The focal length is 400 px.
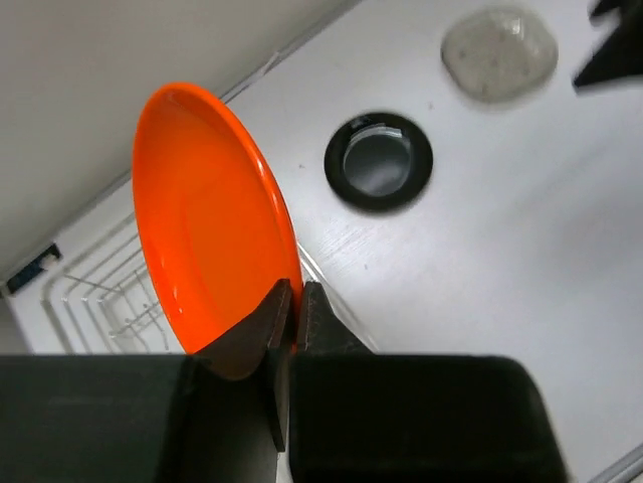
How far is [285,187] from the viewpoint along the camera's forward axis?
1.913ft

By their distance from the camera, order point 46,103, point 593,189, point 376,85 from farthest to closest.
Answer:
point 376,85 → point 593,189 → point 46,103

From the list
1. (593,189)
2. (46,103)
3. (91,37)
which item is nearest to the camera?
(91,37)

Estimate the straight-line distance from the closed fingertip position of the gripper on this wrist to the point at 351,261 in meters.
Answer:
0.399

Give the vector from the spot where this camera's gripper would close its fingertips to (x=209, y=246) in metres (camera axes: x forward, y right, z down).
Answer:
(0.058, -0.050, -0.016)

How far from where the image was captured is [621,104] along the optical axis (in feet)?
1.713

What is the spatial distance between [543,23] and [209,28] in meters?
0.475

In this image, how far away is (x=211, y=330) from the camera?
0.217m

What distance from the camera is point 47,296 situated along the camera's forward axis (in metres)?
0.611

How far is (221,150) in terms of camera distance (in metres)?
0.186

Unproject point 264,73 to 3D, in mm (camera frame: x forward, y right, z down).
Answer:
(630, -79, -274)

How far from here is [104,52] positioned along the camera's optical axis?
1.535 ft

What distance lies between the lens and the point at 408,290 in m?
0.523

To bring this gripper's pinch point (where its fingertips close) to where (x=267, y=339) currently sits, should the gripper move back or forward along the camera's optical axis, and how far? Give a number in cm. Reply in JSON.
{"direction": "back", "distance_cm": 6.1}

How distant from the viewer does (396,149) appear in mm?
559

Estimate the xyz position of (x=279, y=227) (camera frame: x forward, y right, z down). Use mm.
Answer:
(137, -12, -6)

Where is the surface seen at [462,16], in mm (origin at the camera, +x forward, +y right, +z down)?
(590, 225, -345)

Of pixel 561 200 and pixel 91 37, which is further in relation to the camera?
pixel 561 200

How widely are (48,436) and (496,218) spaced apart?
0.560 metres

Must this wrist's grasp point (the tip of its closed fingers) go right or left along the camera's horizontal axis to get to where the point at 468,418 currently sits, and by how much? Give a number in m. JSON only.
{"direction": "right", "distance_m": 0.017}

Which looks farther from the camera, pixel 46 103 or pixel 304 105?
pixel 304 105

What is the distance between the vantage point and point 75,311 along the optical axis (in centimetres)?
59.7

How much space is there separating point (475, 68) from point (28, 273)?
756 mm

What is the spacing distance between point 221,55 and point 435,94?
0.319m

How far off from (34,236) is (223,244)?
0.600 m

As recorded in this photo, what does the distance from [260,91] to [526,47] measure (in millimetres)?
395

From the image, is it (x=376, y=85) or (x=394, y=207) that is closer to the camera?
(x=394, y=207)
